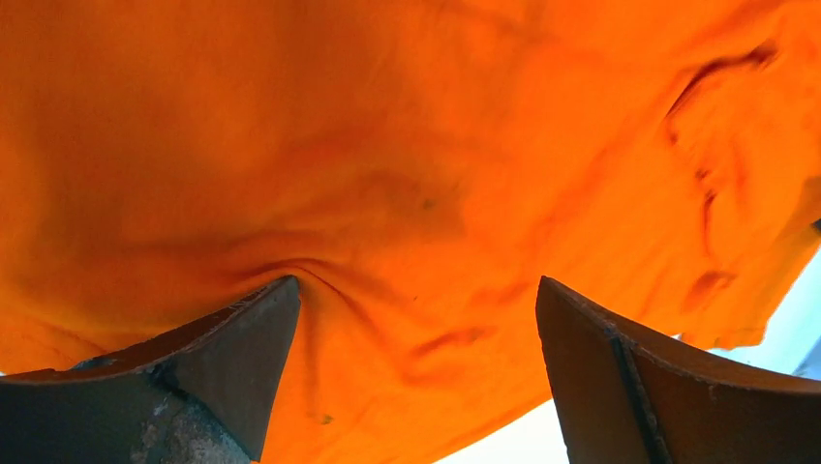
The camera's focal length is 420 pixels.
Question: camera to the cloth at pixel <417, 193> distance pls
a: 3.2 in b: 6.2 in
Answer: b

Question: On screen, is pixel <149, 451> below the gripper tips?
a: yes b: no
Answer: a

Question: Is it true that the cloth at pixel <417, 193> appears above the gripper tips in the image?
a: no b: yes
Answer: b

